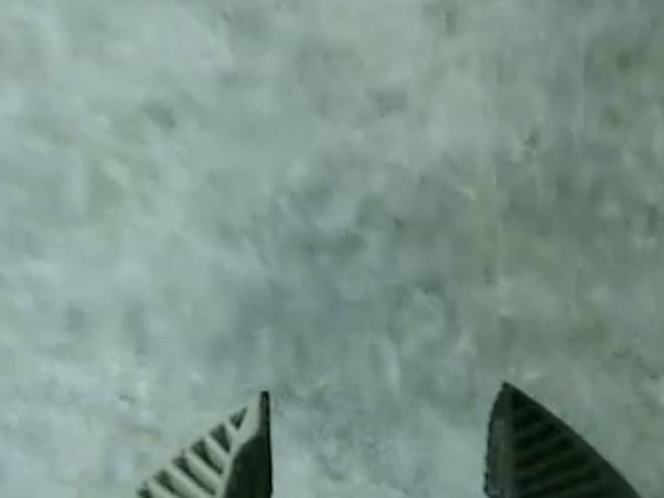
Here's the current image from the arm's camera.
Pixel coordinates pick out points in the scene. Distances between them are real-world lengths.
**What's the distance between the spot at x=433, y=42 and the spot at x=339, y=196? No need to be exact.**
0.03 m

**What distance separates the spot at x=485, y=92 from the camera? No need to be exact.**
0.14 m

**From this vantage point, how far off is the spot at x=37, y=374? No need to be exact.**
0.14 m

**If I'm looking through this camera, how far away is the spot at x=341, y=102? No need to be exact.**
0.14 m

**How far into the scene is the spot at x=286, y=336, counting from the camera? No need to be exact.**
0.14 m

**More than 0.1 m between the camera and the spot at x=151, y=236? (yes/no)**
yes

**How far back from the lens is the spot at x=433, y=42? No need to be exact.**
0.14 m

